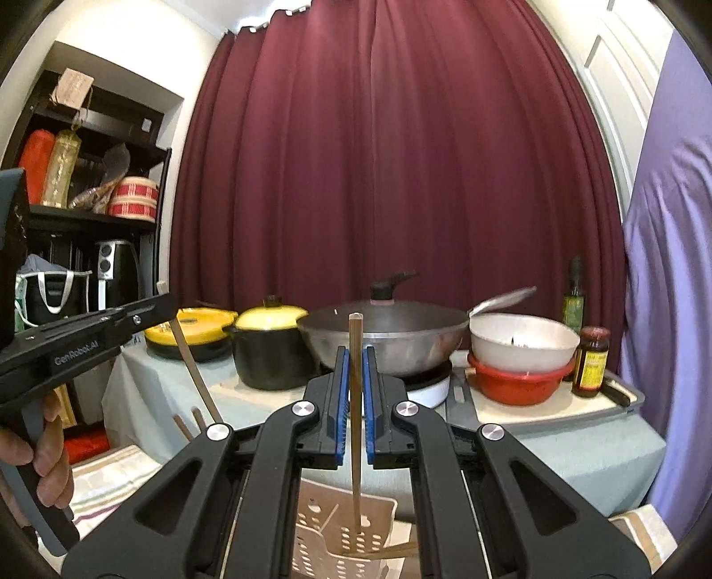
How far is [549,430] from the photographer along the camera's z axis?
1.064 feet

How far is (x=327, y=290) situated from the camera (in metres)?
0.960

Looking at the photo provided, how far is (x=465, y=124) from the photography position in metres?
0.751

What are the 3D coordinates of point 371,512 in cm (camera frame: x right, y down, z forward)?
(1.6, 22.7, 20.7)

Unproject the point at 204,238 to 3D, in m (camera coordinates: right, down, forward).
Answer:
(-0.671, -0.213, 1.068)

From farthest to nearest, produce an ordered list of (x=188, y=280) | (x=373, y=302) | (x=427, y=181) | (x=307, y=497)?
(x=188, y=280) > (x=427, y=181) > (x=373, y=302) > (x=307, y=497)

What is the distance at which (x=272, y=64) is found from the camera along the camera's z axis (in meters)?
0.958

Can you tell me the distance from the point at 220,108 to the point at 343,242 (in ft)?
3.167

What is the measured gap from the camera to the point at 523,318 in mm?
530

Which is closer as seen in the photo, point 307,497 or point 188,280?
point 307,497

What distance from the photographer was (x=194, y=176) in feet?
3.414

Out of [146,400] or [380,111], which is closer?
[146,400]

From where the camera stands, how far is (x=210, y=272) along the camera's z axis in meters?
1.075

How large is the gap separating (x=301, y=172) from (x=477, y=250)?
2.204 feet

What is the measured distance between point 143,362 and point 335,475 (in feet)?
1.952

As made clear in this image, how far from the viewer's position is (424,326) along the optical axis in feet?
1.313

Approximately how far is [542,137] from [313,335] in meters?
0.918

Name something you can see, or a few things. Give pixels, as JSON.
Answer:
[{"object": "basket", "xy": [343, 539]}]
